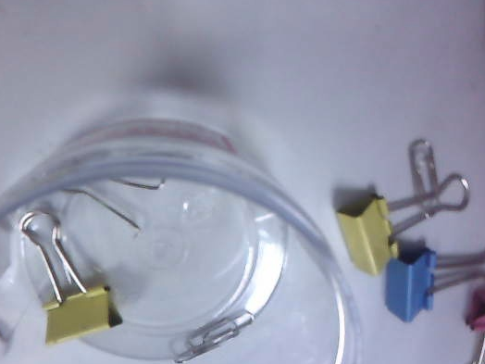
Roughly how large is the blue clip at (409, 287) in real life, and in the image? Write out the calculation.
Actual size ≈ 2.7 cm
Endpoints: (407, 321), (412, 252)
Size in pixels = √((412 − 407)² + (321 − 252)²) = 69 px
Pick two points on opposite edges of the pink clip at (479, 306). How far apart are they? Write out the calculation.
Actual size ≈ 1.7 cm
Endpoints: (479, 290), (479, 331)
Size in pixels = 331 − 290 = 41 px
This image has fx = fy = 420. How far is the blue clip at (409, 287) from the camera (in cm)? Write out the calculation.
Distance = focal length × actual size ÷ size in pixels = 420 × 2.7 ÷ 69 = 16.4 cm
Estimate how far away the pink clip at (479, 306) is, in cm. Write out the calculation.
Distance = focal length × actual size ÷ size in pixels = 420 × 1.7 ÷ 41 = 17.4 cm
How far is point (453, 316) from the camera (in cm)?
17.6
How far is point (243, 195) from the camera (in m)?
0.148
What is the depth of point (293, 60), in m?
0.135
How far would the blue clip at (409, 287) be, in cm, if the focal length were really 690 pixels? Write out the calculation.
Distance = focal length × actual size ÷ size in pixels = 690 × 2.7 ÷ 69 = 27.0 cm
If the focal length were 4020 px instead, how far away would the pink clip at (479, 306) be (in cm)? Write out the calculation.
Distance = focal length × actual size ÷ size in pixels = 4020 × 1.7 ÷ 41 = 166.7 cm
